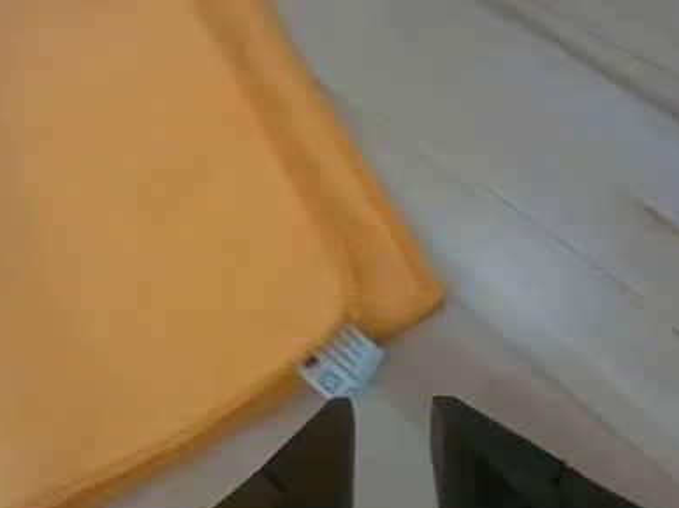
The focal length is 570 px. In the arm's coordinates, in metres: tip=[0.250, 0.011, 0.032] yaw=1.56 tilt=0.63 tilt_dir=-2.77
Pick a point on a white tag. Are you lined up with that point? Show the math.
White tag: pixel (343, 366)
Where the gripper would land if lowered vertically: (423, 426)
Error right in the picture ≈ -0.021 m
Error up in the picture ≈ 0.017 m
Picture right, in the arm's axes = (cos(yaw), sin(yaw)) = (cos(1.56), sin(1.56)) = (0.011, 1.000)
Picture up, in the arm's axes = (-sin(yaw), cos(yaw)) = (-1.000, 0.011)
Move = error right * picture right + error up * picture up = -0.021 * (0.011, 1.000) + 0.017 * (-1.000, 0.011) = (-0.017, -0.021) m
New position = tip + move = (0.250, 0.011) + (-0.017, -0.021) = (0.233, -0.010) m
Distance to move = sqrt((-0.017)^2 + (-0.021)^2) = 0.027 m
Lined up (within 0.02 m)? 0.027 >= 0.02, so no
